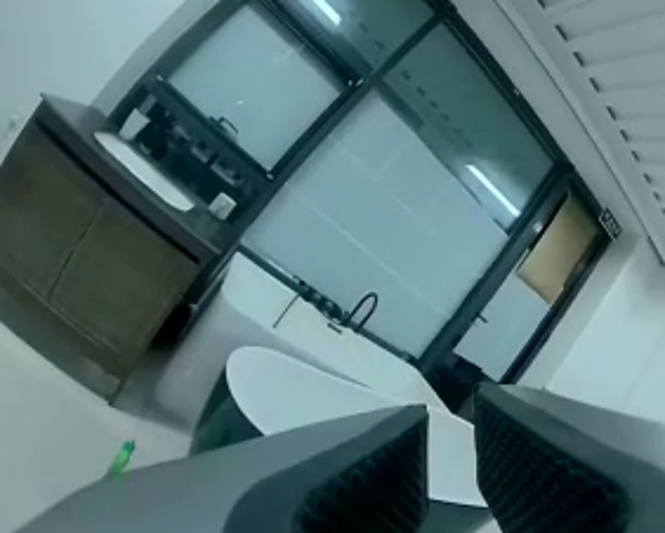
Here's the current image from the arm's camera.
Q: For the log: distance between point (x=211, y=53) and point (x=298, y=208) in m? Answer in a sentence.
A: The estimated distance from point (x=298, y=208) to point (x=211, y=53) is 1.02 m.
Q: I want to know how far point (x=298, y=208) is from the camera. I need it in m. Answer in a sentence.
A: From where the picture was taken, point (x=298, y=208) is about 2.20 m away.
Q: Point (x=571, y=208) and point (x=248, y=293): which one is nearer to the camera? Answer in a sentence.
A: For point (x=571, y=208) versus point (x=248, y=293), closer to the camera is point (x=248, y=293).
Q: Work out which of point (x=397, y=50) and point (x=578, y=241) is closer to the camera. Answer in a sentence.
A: In this photo, of point (x=397, y=50) and point (x=578, y=241), the one closer to the camera is point (x=397, y=50).
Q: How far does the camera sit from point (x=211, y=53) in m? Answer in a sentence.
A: In this image, the depth of point (x=211, y=53) is roughly 1.86 m.
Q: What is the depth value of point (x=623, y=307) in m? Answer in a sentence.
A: Point (x=623, y=307) is at a depth of 2.51 m.
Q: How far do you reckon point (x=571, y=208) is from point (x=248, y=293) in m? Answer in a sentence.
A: The 3D distance between point (x=571, y=208) and point (x=248, y=293) comes to 2.55 m.
